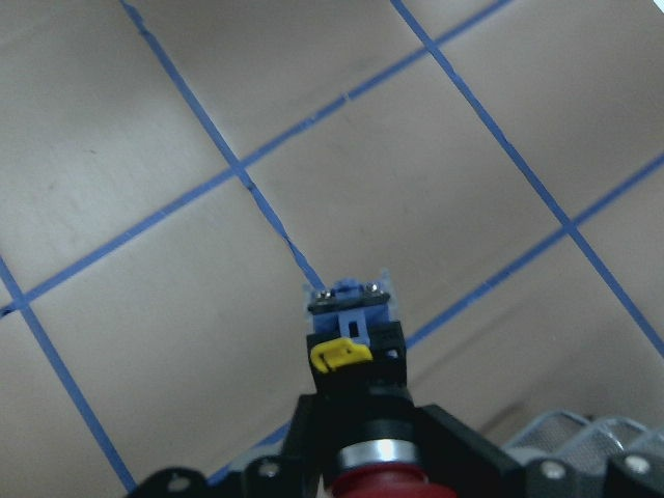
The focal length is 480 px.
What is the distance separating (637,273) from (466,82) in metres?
0.256

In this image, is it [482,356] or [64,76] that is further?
[64,76]

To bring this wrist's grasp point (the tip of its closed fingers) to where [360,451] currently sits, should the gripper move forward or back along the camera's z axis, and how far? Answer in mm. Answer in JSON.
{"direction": "back", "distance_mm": 22}

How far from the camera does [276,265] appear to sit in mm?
468

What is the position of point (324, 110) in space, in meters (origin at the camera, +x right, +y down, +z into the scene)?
(-0.009, -0.143, 0.492)

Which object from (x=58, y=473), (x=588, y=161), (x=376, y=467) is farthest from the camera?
(x=588, y=161)

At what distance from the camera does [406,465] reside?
0.135m

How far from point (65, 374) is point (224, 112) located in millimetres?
294

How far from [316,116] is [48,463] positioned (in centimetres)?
41.4

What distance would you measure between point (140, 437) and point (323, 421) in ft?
1.176

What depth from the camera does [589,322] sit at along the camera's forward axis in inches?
18.30

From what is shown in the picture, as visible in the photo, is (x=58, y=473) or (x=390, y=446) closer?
(x=390, y=446)

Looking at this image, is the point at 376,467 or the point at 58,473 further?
the point at 58,473

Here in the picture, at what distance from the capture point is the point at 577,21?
51.1cm

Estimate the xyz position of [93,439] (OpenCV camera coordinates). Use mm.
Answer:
(-220, 174, 440)

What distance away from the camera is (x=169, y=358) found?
45.3cm

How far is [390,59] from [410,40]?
0.030m

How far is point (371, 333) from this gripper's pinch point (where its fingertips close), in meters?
0.031

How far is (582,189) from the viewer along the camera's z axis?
48.4 centimetres

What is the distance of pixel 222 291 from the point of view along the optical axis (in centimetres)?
46.3

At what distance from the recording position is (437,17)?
1.673ft

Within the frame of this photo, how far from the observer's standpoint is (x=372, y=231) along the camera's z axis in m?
0.475

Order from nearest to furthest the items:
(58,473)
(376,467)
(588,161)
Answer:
(376,467) → (58,473) → (588,161)

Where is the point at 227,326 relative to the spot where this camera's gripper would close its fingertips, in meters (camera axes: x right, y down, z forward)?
(-0.113, 0.015, 0.298)

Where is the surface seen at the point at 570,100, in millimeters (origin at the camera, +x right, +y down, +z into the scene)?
(245, -156, 498)

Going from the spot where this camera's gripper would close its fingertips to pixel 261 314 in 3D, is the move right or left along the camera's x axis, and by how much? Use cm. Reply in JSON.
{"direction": "left", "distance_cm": 8.0}
